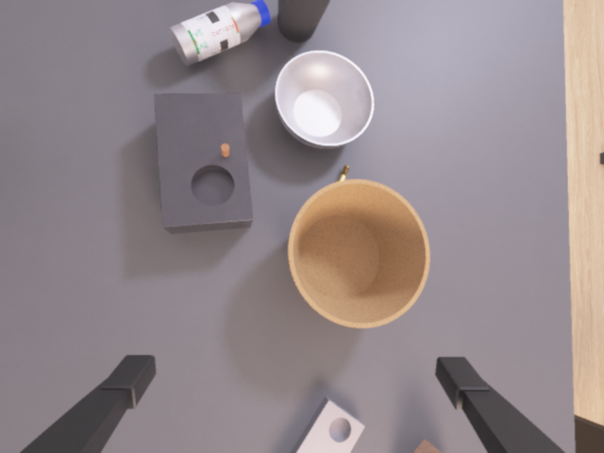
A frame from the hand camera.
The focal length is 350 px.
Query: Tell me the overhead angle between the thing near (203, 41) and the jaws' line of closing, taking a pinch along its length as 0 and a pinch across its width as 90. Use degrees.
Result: 33°
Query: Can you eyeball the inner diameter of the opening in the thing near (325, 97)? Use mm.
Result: 125mm
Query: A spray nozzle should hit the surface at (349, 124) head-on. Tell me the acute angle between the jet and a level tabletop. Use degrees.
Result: 51°
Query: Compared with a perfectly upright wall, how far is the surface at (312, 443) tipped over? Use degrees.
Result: 90°
